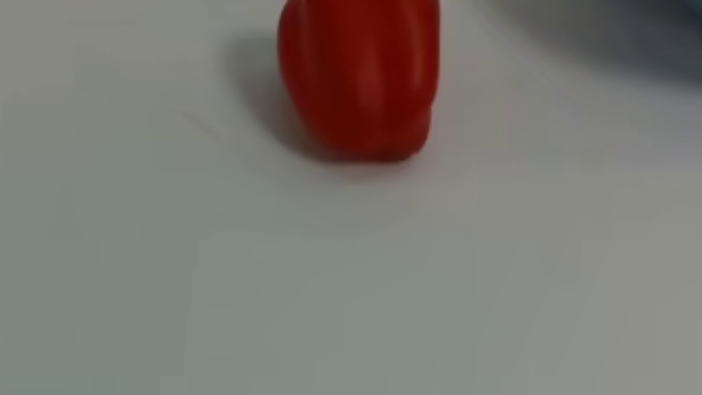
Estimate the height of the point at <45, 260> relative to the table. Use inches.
0 inches
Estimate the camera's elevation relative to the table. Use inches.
15 inches
